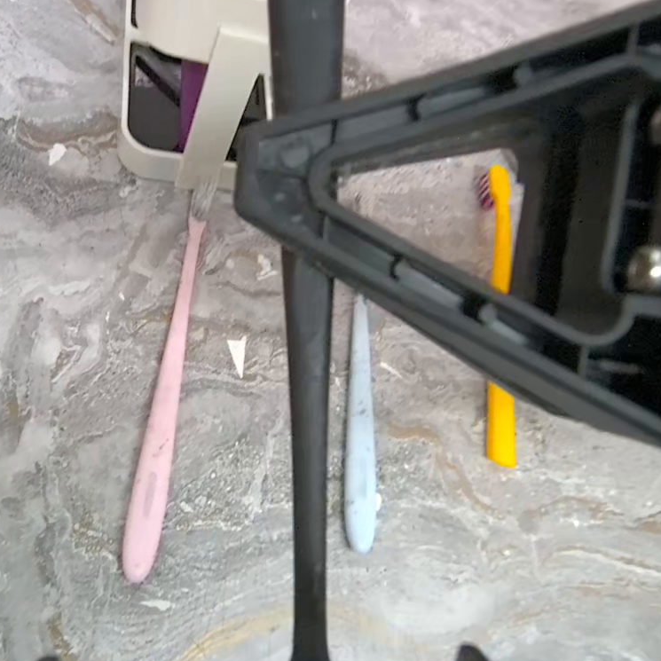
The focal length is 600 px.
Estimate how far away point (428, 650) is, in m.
0.272
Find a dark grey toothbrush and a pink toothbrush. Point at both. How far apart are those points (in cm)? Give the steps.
Dark grey toothbrush: at (305, 11), depth ≈ 10.0 cm
Pink toothbrush: at (145, 511), depth ≈ 24.7 cm
Difference across the image ≈ 13.0 cm
Depth difference = 24.7 - 10.0 = 14.7 cm
Total distance = sqrt(difference across the image^2 + depth difference^2) = sqrt(13.0^2 + 14.7^2) = 19.6 cm
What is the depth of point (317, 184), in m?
0.098
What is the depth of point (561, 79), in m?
0.088
